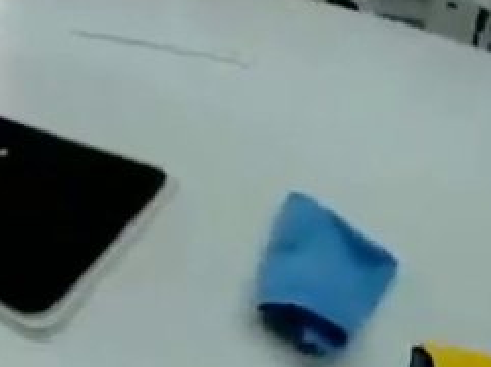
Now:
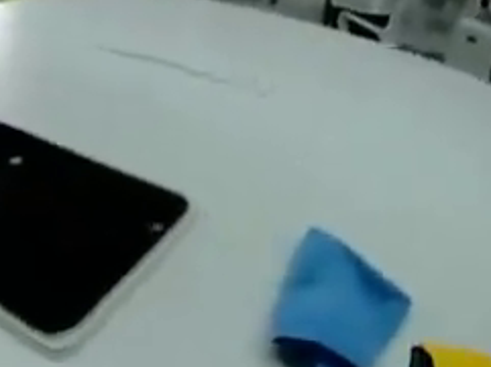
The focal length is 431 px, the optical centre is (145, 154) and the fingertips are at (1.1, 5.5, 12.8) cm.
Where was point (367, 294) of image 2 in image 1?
[354, 259]
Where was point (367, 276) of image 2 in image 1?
[354, 241]
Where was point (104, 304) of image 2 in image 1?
[86, 280]
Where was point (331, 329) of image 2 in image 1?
[317, 294]
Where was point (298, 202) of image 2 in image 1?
[279, 170]
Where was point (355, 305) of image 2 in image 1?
[341, 269]
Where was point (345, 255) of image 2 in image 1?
[330, 221]
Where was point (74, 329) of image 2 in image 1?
[56, 307]
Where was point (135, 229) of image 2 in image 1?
[115, 206]
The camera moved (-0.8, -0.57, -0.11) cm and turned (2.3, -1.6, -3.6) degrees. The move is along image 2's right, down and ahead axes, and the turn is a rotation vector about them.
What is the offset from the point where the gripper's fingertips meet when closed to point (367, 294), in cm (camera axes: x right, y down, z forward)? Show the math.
In image 1: (354, 259)
Lens distortion: too large to triangulate
Depth by eye ~ 22.7 cm
Right of the camera ~ 13.5 cm
Down from the camera ~ 8.5 cm
From the fingertips = (right, down, depth) - fingertips = (13.5, 8.5, 22.7) - (1.1, 5.5, 12.8) = (12.4, 3.0, 9.9) cm
Between the fingers? no
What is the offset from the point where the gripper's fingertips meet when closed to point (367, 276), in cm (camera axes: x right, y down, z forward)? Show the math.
In image 1: (354, 241)
Lens distortion: too large to triangulate
Depth by eye ~ 24.1 cm
Right of the camera ~ 14.1 cm
Down from the camera ~ 7.8 cm
From the fingertips = (right, down, depth) - fingertips = (14.1, 7.8, 24.1) - (1.1, 5.5, 12.8) = (13.0, 2.3, 11.3) cm
Between the fingers? no
